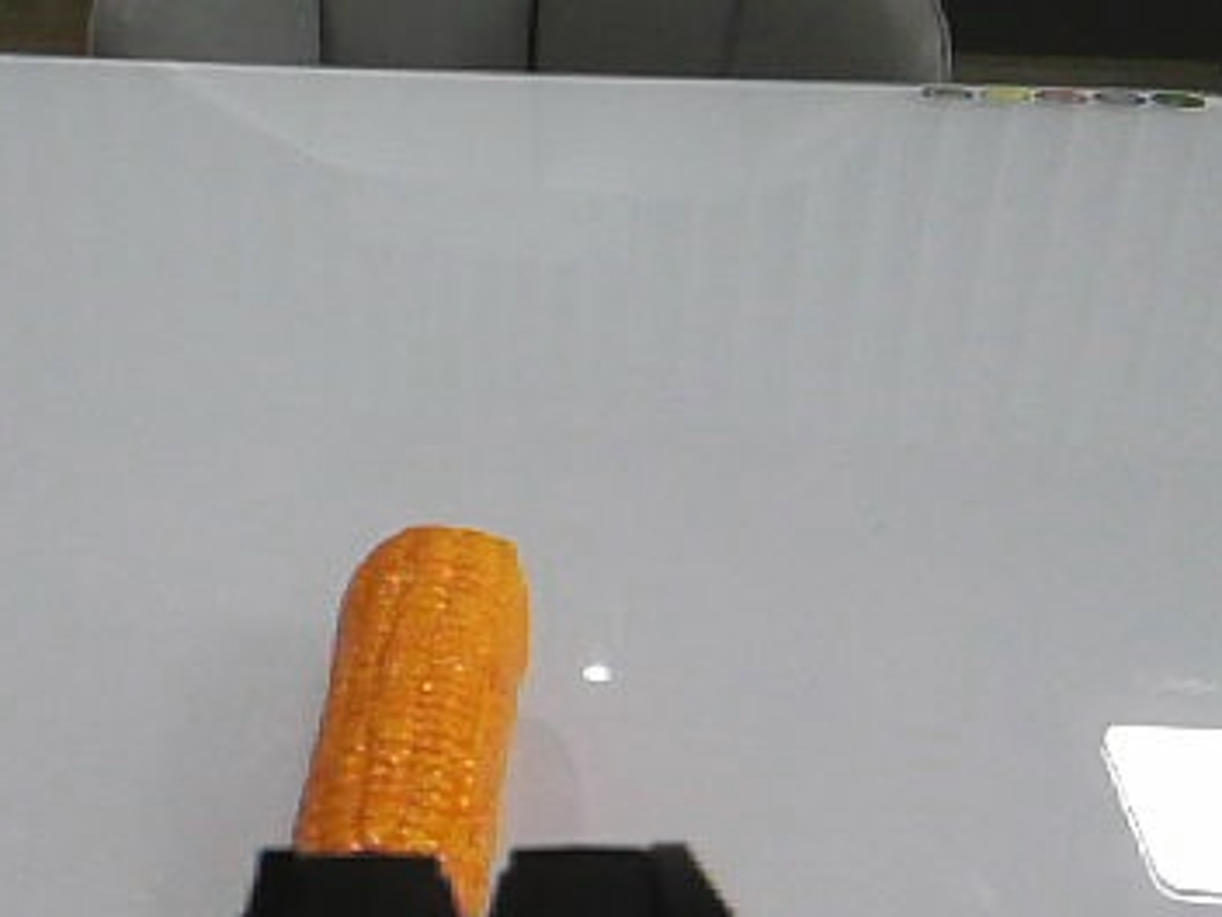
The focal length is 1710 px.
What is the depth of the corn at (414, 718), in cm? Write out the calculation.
Physical span ≈ 4.1 cm
Edges: (328, 701), (515, 739)
Span in pixels = √((515 − 328)² + (739 − 701)²) = 191 px
Distance from the camera = focal length × physical span ÷ span in pixels = 1710 × 4.1 ÷ 191 = 36.7 cm
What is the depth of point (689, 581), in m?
0.464
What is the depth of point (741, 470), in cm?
51.9
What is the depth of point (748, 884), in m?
0.361
